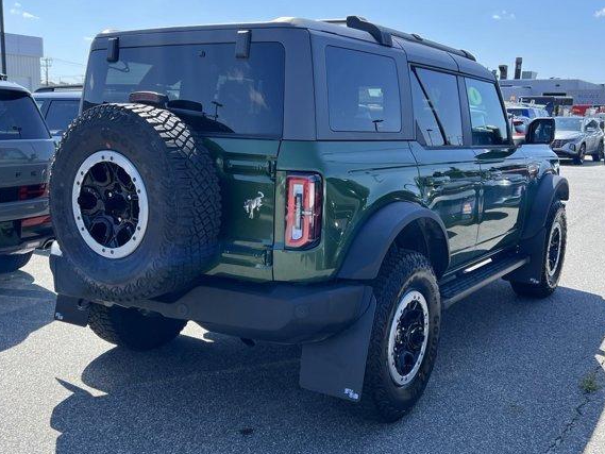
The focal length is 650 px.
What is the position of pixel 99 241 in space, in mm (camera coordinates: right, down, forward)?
(-983, 72, 3122)

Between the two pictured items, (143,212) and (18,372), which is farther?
(18,372)

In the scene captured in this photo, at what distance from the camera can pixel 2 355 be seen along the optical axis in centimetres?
435

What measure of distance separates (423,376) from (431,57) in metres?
2.05

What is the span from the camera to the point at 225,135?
313 cm

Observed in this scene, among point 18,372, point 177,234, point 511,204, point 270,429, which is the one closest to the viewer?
point 177,234

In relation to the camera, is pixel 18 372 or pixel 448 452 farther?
pixel 18 372

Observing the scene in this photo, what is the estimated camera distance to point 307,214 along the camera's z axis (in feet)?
9.75

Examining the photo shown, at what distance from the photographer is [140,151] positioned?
287 centimetres

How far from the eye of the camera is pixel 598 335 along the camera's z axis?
508cm

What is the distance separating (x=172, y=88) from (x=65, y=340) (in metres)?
2.22

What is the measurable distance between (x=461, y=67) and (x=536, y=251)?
1.94 m

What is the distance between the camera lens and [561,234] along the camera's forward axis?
20.3 ft

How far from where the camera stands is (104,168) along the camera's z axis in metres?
3.05

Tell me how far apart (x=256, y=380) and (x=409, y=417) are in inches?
39.1

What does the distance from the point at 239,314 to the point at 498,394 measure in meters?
1.82

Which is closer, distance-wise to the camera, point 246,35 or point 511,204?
point 246,35

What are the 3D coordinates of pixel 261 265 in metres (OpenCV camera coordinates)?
(-0.20, 0.18, 3.06)

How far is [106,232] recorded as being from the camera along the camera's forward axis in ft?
10.2

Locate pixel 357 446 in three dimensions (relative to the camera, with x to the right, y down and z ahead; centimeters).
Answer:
(28, 112, 330)

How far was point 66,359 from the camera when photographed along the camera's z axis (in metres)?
4.30

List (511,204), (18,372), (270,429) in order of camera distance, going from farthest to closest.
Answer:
1. (511,204)
2. (18,372)
3. (270,429)

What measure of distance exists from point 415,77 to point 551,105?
37.2 m
